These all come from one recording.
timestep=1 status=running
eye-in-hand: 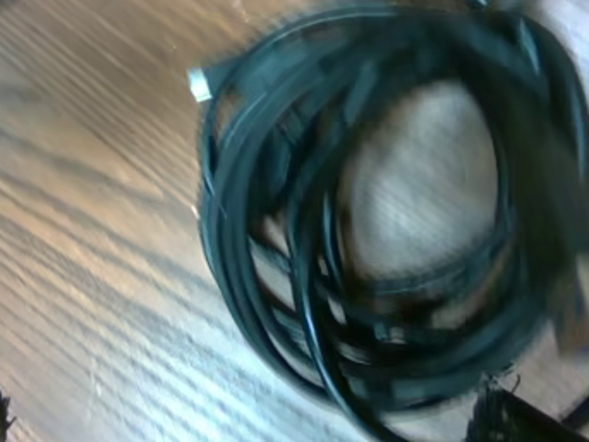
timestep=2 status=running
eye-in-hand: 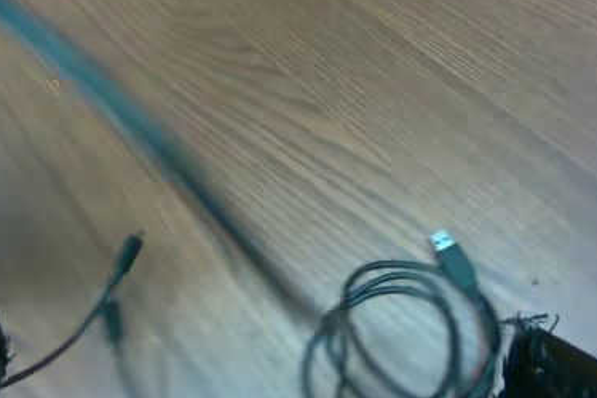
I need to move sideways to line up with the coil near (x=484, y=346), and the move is 0.139 m to the right.
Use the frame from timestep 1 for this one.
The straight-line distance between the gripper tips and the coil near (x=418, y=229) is 0.093 m.
